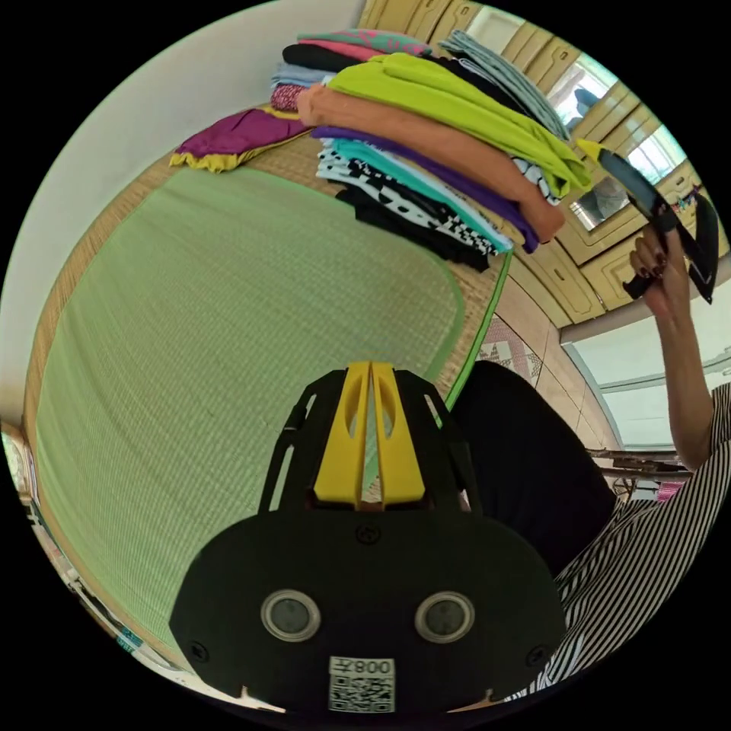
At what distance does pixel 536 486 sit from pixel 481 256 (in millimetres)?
380

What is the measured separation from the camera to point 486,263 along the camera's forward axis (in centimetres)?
33.2

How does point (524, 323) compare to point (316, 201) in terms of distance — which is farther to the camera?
point (524, 323)

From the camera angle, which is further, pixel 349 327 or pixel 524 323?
pixel 524 323

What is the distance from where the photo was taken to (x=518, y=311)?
1.22 m

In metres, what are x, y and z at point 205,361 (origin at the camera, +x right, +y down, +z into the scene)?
(-0.219, -0.015, 0.240)

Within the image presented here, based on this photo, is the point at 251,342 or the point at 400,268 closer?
the point at 251,342

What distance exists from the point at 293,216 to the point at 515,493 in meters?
0.54

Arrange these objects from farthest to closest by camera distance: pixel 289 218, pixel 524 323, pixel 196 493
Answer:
1. pixel 524 323
2. pixel 289 218
3. pixel 196 493

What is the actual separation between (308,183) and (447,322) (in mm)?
400

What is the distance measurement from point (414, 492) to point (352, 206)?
1.457 ft

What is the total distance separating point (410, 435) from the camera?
0.08 m

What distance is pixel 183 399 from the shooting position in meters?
0.22

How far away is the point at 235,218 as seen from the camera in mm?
288

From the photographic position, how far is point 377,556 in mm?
42

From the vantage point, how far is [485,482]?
0.732ft

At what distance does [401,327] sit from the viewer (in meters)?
0.29

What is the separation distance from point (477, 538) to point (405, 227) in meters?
0.42

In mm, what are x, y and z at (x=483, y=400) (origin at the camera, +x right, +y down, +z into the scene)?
(164, 41, 279)

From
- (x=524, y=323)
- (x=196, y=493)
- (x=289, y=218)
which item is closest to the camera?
(x=196, y=493)

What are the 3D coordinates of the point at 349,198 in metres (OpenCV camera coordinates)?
(-0.035, -0.329, 0.328)

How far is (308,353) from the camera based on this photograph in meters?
0.27

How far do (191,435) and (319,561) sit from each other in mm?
282
